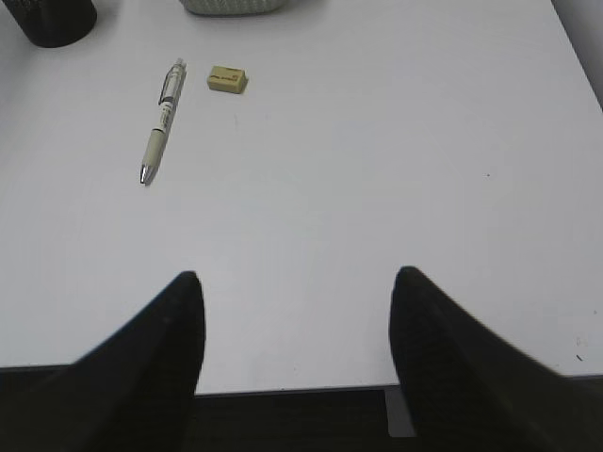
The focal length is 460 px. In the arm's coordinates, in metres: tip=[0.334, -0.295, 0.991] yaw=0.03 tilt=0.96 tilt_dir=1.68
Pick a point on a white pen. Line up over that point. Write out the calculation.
White pen: at (174, 79)
Where the gripper would land: (329, 407)
Offset right in the image ≈ -0.134 m
Offset up in the image ≈ 0.295 m
Image right, in the arm's axes = (cos(yaw), sin(yaw)) = (cos(0.03), sin(0.03)) = (1.000, 0.030)
Image up, in the arm's axes = (-sin(yaw), cos(yaw)) = (-0.030, 1.000)
Move = offset right * image right + offset up * image up = -0.134 * (1.000, 0.030) + 0.295 * (-0.030, 1.000) = (-0.143, 0.291) m
Goal = tip + move = (0.334, -0.295) + (-0.143, 0.291) = (0.191, -0.004) m
Distance to move = sqrt((-0.143)^2 + 0.291^2) = 0.324 m
Lined up to begin with (within 0.02 m)? 0.324 >= 0.02, so no
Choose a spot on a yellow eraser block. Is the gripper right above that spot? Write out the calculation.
Yellow eraser block: at (224, 79)
Where the gripper would land: (329, 407)
Offset right in the image ≈ -0.083 m
Offset up in the image ≈ 0.282 m
Image right, in the arm's axes = (cos(yaw), sin(yaw)) = (cos(0.03), sin(0.03)) = (1.000, 0.030)
Image up, in the arm's axes = (-sin(yaw), cos(yaw)) = (-0.030, 1.000)
Move = offset right * image right + offset up * image up = -0.083 * (1.000, 0.030) + 0.282 * (-0.030, 1.000) = (-0.091, 0.280) m
Goal = tip + move = (0.334, -0.295) + (-0.091, 0.280) = (0.243, -0.015) m
Distance to move = sqrt((-0.091)^2 + 0.280^2) = 0.294 m
Lined up (within 0.02 m)? 0.294 >= 0.02, so no
